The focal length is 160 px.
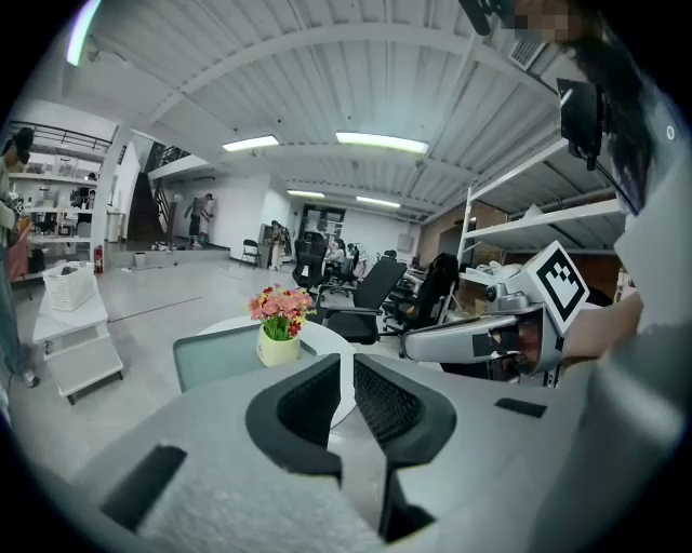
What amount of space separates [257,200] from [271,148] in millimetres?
1764

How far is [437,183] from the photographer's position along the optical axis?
3.031m

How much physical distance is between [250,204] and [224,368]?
5155 millimetres

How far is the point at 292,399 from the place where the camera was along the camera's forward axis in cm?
6.3

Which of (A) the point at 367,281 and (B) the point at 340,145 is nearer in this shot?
(A) the point at 367,281

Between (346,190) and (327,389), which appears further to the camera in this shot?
(346,190)

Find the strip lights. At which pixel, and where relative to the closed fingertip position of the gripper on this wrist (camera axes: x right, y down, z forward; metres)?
(368, 139), offset (0.281, -1.834, 1.665)

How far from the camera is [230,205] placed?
415.8 centimetres

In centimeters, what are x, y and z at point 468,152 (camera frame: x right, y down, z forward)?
(188.1, -188.2, 179.9)

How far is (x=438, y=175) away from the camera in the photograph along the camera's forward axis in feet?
8.952

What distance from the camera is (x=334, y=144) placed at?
2522 mm

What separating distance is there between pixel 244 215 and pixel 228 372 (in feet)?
16.929

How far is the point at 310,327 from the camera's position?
0.606 metres

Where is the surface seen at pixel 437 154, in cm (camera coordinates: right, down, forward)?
(151.6, -200.2, 214.5)

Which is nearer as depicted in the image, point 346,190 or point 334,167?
point 334,167

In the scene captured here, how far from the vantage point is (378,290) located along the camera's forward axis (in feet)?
3.860

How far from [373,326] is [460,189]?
371.2 centimetres

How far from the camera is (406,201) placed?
4.310 meters
